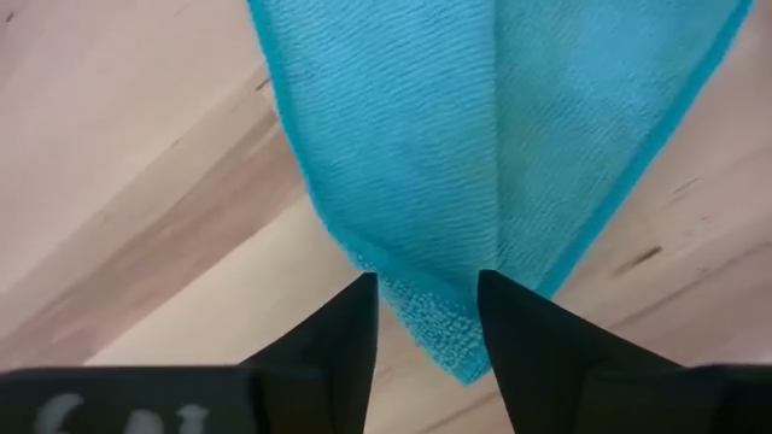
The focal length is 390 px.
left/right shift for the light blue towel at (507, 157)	right by 26 mm
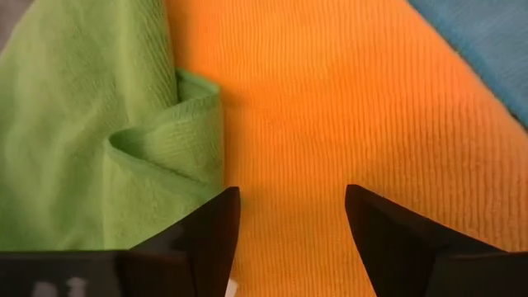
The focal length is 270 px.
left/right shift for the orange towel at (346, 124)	right by 24 mm
